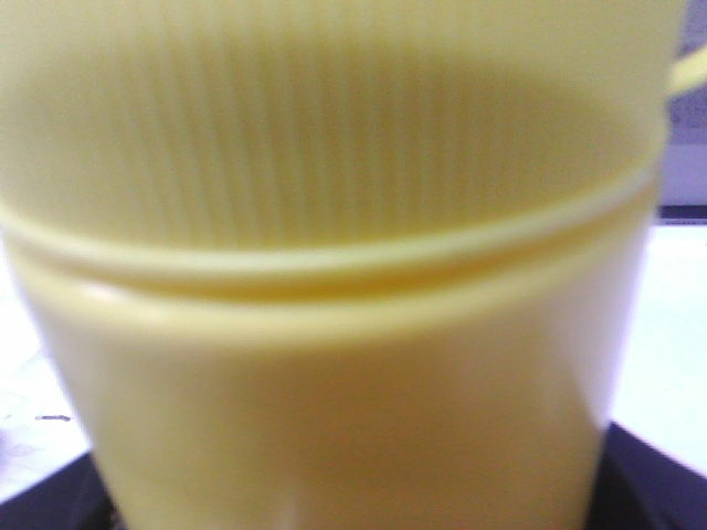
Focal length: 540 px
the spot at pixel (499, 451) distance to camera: 8 centimeters.
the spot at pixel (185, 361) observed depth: 13 centimeters.
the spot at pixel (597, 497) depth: 7 centimeters.
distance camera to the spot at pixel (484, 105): 18 centimeters.
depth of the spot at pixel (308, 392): 12 centimeters.
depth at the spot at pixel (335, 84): 16 centimeters.
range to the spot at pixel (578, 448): 8 centimeters.
